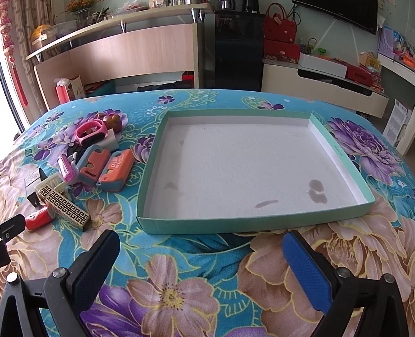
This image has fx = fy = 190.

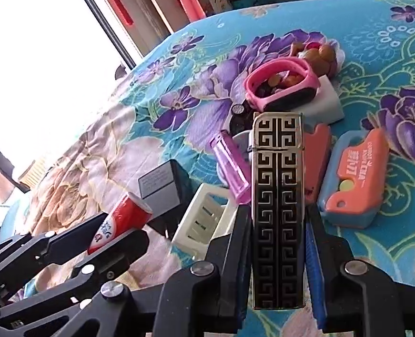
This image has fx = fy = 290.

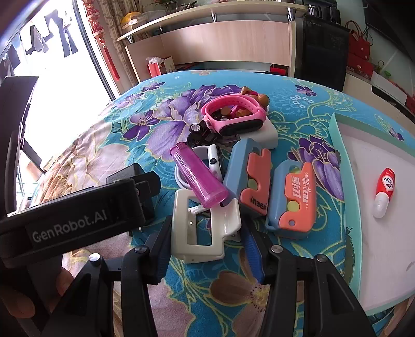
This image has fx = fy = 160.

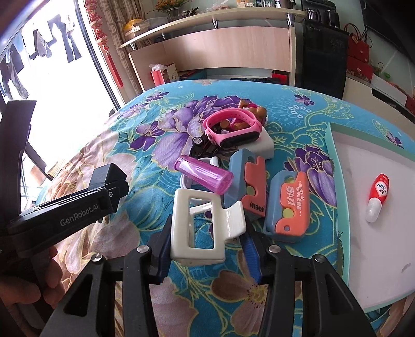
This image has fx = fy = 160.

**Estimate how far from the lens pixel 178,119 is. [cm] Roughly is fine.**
Roughly 28 centimeters.

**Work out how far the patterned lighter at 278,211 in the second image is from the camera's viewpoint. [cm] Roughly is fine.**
I'd estimate 11 centimeters.

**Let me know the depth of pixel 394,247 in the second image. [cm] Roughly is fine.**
About 14 centimeters.

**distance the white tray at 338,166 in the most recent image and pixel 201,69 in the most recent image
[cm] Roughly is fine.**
The distance is about 171 centimeters.

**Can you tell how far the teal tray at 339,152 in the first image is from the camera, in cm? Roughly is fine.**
It's 26 centimeters away.

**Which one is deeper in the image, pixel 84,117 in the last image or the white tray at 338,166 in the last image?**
That's pixel 84,117 in the last image.

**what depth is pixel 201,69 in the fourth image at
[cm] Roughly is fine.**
140 centimeters or so.

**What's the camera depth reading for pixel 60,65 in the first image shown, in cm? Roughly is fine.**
I'd say 110 centimeters.

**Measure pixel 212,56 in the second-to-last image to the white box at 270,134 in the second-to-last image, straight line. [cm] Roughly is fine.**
About 146 centimeters.

